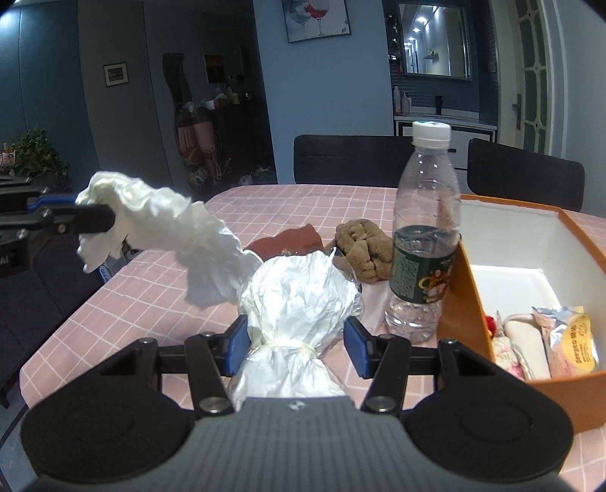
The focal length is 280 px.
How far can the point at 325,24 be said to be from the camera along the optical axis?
146.3 centimetres

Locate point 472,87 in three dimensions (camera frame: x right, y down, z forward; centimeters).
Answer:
(150.8, -144.7, 180.7)

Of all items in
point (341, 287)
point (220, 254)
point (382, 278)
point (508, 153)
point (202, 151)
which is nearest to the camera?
point (341, 287)

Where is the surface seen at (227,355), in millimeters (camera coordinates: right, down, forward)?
(-26, 36, 96)

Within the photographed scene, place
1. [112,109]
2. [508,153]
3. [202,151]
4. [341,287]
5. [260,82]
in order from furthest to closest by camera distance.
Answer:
1. [260,82]
2. [202,151]
3. [112,109]
4. [508,153]
5. [341,287]

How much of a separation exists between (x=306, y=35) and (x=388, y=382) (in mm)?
2152

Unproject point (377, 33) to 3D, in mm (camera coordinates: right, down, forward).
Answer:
(528, -1473, 1417)

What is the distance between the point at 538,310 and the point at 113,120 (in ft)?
8.91

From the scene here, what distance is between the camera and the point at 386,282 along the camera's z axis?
386mm

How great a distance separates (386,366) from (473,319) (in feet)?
0.48

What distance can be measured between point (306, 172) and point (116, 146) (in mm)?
2037

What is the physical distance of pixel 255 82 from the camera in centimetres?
355.2

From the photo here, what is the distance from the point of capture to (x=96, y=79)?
152.8 centimetres

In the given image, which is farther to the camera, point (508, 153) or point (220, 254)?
point (508, 153)

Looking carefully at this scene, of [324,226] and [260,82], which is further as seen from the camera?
[260,82]

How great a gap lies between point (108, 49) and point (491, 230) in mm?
2817

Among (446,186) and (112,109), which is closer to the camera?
(446,186)

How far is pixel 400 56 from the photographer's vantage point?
1809mm

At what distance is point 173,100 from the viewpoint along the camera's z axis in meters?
2.43

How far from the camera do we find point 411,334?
0.28 meters

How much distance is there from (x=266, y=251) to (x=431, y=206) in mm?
270

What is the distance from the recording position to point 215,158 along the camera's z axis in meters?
2.85

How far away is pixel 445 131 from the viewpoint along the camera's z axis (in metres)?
0.18
